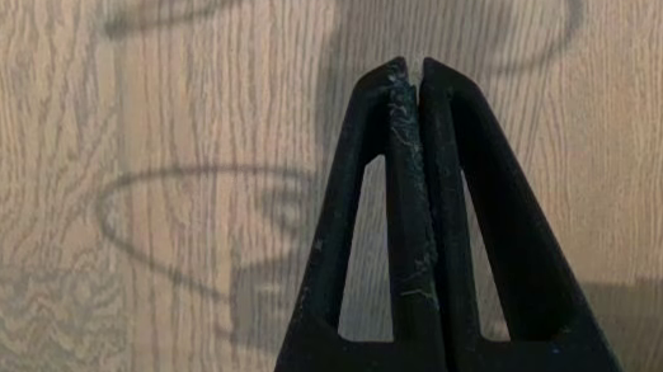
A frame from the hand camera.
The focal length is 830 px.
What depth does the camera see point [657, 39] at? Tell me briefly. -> Maybe 18.6 in.
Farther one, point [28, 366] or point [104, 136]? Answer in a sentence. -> The more distant is point [28, 366].
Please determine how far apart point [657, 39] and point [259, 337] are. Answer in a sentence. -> My estimate is 12.6 in.
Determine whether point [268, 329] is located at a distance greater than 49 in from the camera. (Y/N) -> N.
